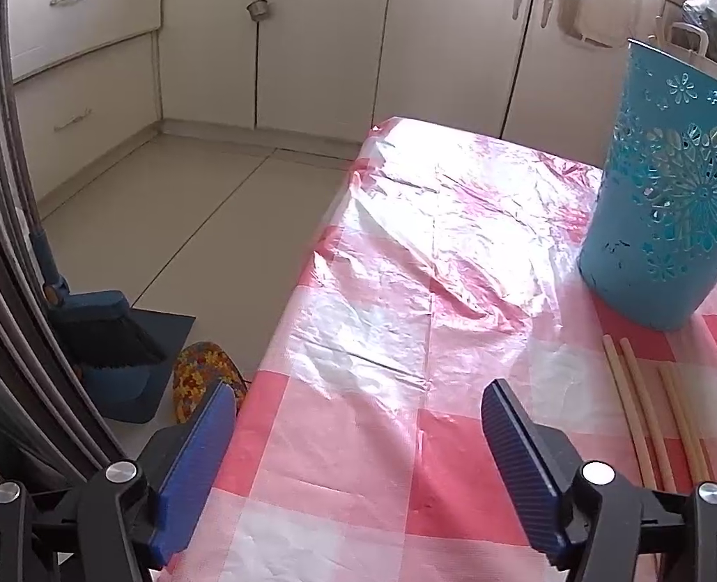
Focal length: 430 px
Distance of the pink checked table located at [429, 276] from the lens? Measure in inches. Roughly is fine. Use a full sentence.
The pink checked table located at [429, 276] is at a depth of 10 inches.
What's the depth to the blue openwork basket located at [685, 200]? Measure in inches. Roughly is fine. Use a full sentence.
In camera coordinates, the blue openwork basket located at [685, 200] has a depth of 7 inches.
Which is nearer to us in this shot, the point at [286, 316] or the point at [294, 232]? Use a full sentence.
Of the point at [294, 232] and the point at [286, 316], the one nearer the lens is the point at [286, 316].
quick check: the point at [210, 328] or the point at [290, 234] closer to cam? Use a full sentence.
Of the point at [290, 234] and the point at [210, 328], the one nearer the lens is the point at [210, 328].
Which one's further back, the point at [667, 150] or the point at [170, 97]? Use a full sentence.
Ranking the point at [667, 150] and the point at [170, 97] by depth, the farther comes out as the point at [170, 97].
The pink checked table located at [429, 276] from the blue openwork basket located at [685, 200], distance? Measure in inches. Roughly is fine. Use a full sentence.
Taking depth into account, the pink checked table located at [429, 276] and the blue openwork basket located at [685, 200] are 6 inches apart.
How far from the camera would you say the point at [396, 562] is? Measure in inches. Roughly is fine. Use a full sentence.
From the lens, the point at [396, 562] is about 5 inches away.
